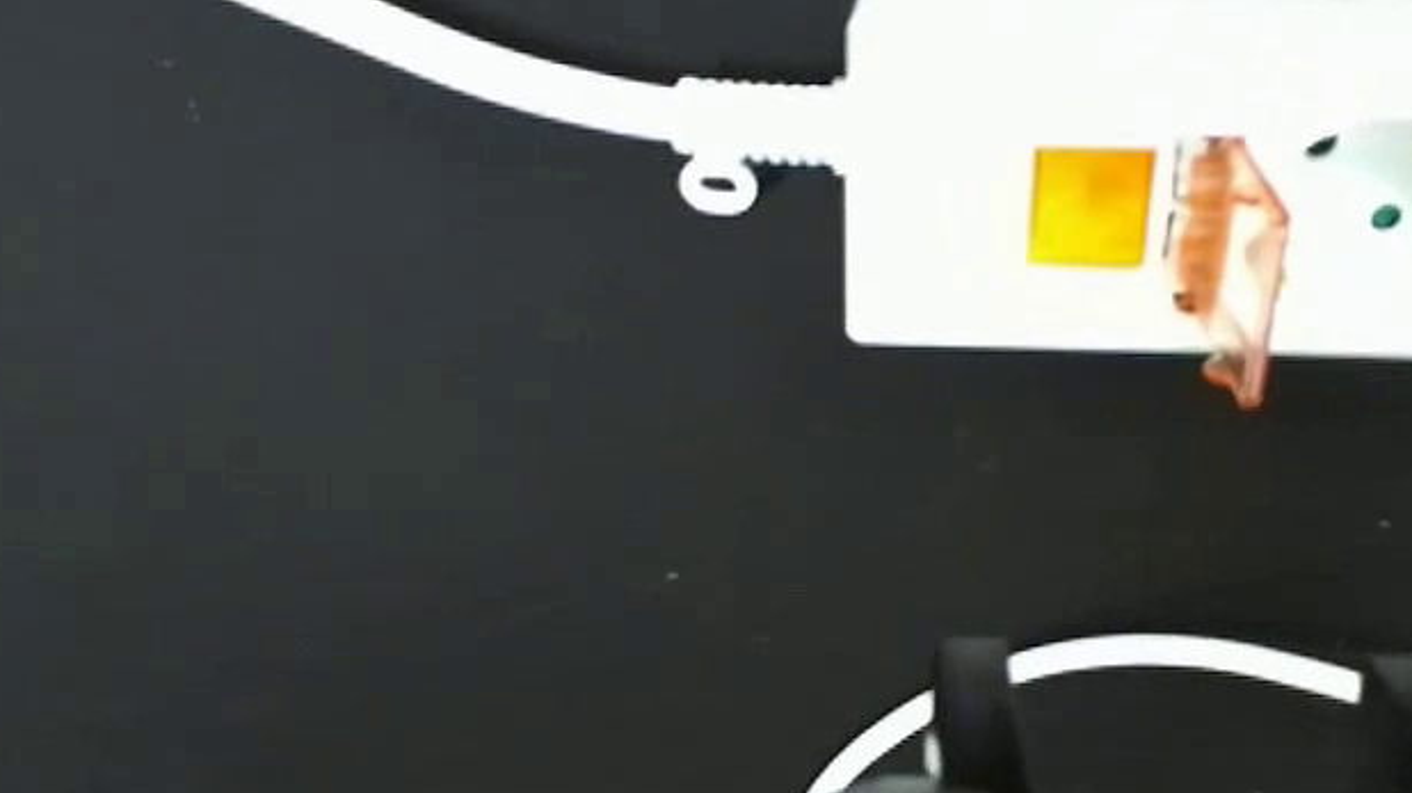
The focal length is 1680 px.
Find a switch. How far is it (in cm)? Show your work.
Pixel: (1093, 206)
Edge pixels: (1031, 205), (1150, 211)
Apparent size = sqrt((1150 - 1031)^2 + (211 - 205)^2) = 119 px
Actual size ≈ 1.9 cm
Distance from the camera = focal length * actual size / apparent size = 1680 * 1.9 / 119 = 26.8 cm
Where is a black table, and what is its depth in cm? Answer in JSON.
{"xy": [106, 497], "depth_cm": 35.9}
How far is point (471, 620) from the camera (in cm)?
37.9
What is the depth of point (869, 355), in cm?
33.1
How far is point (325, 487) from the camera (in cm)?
35.5
